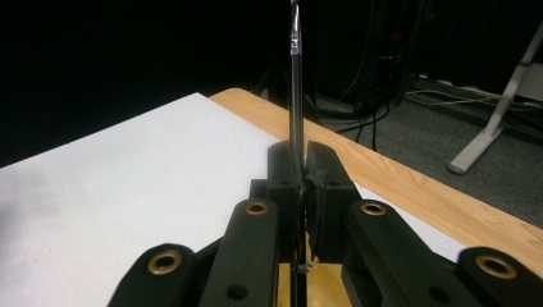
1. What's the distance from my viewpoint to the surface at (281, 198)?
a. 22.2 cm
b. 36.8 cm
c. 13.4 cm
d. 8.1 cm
d
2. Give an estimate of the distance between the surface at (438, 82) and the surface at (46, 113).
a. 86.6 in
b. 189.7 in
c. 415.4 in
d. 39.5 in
a
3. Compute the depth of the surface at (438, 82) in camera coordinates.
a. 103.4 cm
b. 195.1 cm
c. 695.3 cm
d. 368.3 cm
b
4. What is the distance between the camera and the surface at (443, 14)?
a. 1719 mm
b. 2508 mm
a
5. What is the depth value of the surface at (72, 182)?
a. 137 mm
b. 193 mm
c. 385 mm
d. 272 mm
c
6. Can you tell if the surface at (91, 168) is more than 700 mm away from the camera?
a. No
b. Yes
a
